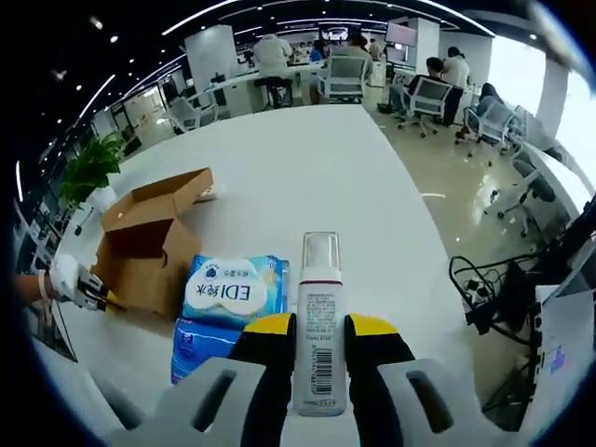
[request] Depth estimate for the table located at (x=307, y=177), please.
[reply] 17.0 in.
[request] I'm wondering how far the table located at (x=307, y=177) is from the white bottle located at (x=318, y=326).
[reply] 14.8 in.
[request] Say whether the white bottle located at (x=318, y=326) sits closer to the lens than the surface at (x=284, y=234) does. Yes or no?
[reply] Yes.
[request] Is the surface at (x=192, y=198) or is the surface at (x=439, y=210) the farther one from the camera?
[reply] The surface at (x=439, y=210).
